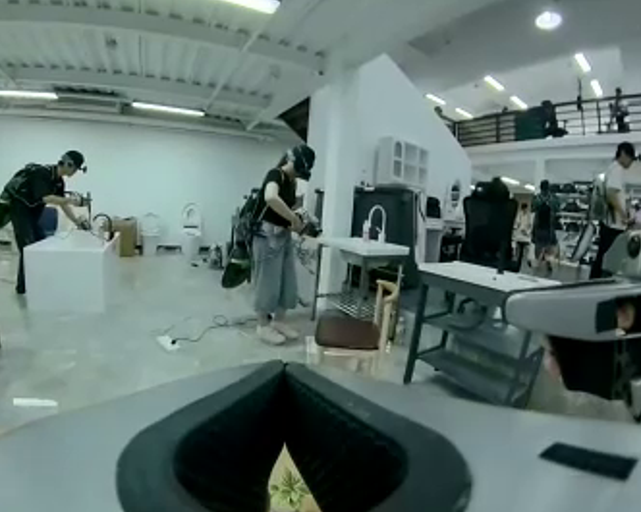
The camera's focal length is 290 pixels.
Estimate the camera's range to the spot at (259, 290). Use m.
~2.22 meters
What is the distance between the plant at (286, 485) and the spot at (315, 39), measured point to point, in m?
~3.53 meters
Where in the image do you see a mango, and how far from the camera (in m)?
mango not visible
